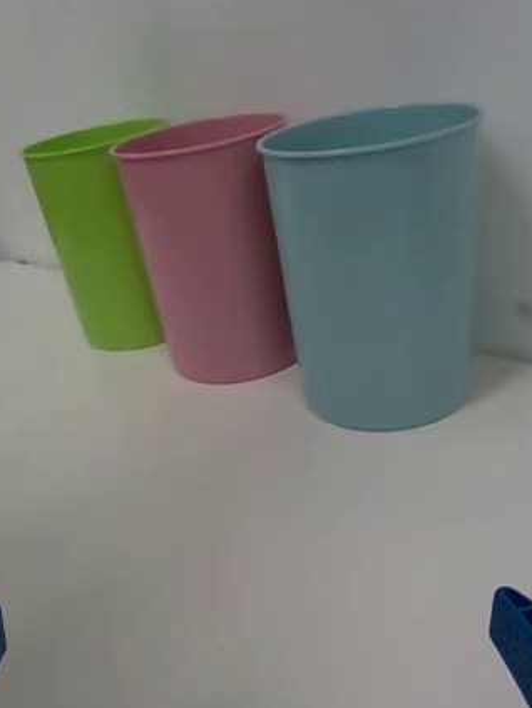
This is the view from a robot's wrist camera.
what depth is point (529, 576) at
14.9 in
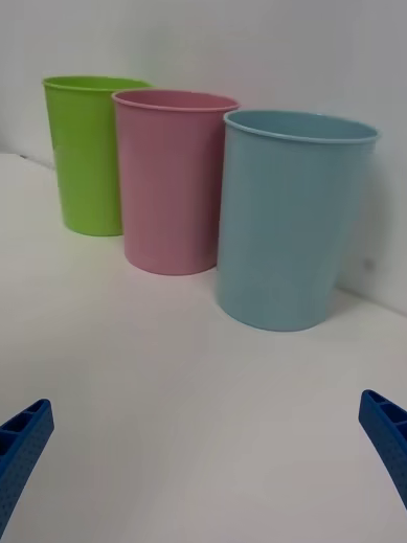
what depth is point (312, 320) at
19.2 in
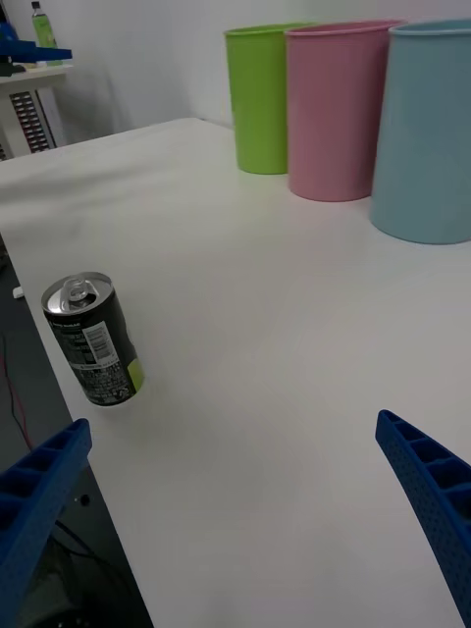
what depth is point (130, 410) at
12.6 in
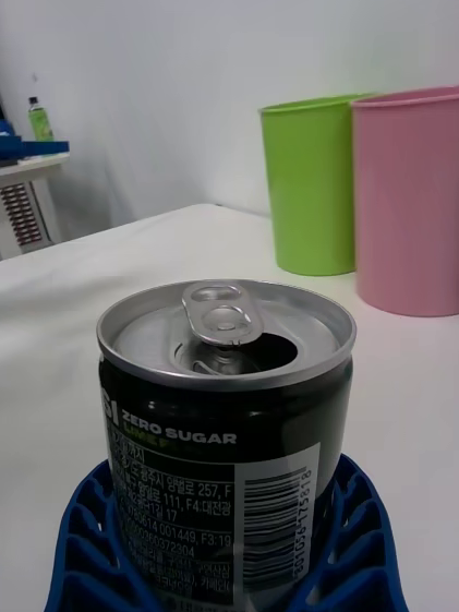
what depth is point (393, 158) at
16.4 in
